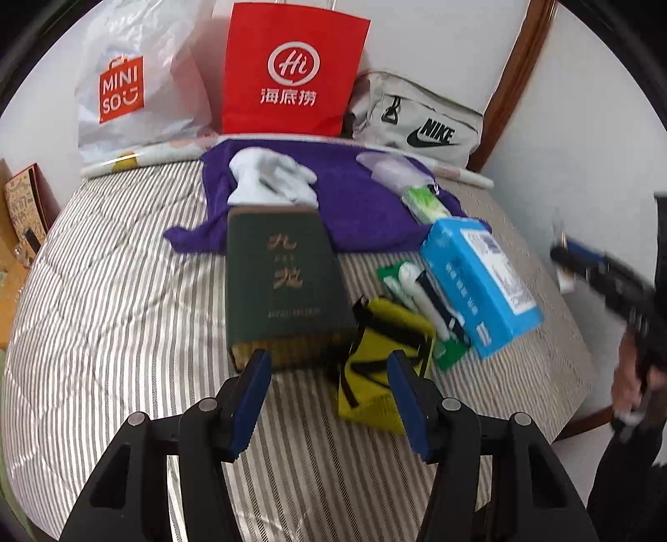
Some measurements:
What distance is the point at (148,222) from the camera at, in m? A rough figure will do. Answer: 0.24 meters
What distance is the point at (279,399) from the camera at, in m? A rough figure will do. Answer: 0.17 meters
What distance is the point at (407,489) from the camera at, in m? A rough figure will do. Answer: 0.15 meters
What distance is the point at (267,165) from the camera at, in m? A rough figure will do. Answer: 0.24 meters
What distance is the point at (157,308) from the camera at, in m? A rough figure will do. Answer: 0.19 meters
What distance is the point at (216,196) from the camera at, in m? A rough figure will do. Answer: 0.23 meters
